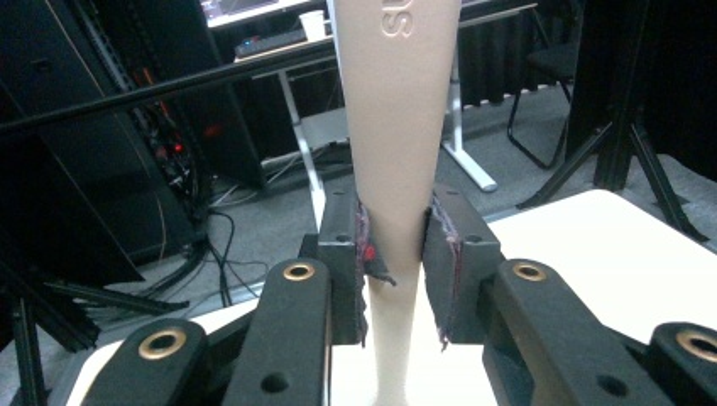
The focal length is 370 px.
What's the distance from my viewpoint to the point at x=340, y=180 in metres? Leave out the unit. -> 1.85
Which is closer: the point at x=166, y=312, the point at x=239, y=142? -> point at x=166, y=312
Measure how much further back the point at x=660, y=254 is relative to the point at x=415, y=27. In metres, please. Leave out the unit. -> 0.39
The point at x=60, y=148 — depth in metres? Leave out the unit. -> 1.28
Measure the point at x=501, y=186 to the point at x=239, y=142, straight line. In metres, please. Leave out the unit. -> 1.22
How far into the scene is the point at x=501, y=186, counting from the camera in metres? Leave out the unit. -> 1.64
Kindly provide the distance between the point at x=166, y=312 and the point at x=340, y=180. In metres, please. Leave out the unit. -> 0.95
